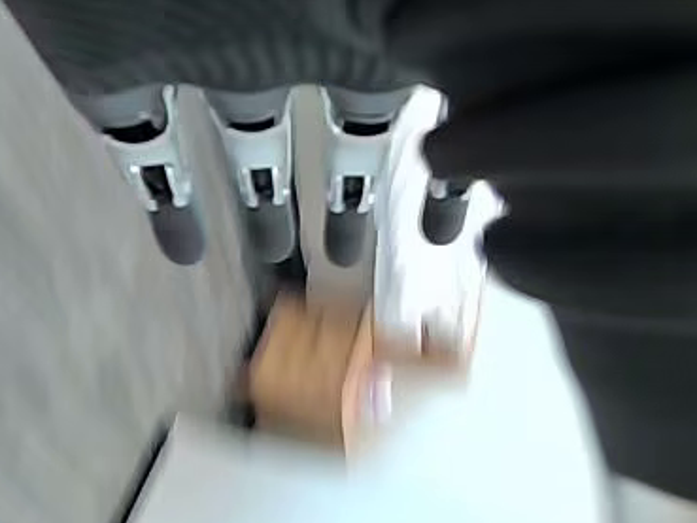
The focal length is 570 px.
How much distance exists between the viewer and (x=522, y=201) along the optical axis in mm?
69

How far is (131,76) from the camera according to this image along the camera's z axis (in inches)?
4.03

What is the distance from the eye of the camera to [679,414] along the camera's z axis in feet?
0.25

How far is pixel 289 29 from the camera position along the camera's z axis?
87 millimetres

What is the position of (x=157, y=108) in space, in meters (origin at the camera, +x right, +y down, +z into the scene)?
(-0.043, -0.034, 0.128)

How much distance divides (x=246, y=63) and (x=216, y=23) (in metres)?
0.01

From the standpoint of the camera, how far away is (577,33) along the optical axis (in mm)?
54

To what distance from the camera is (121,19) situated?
0.292 feet

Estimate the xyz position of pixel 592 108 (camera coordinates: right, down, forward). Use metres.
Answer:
(0.021, -0.013, 0.053)

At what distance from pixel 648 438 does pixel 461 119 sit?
0.160 feet

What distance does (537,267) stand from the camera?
6.8 centimetres

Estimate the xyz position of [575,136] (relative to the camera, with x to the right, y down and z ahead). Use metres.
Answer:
(0.020, -0.011, 0.055)

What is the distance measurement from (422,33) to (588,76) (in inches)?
0.74

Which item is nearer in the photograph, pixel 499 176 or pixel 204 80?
pixel 499 176

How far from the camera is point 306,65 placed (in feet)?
0.33

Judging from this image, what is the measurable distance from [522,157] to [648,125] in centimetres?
1.2

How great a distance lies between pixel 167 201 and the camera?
6.22 inches

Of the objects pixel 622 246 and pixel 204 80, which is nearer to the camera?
pixel 622 246

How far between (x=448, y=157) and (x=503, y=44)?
0.01 metres

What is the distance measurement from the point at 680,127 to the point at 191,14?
0.07 m
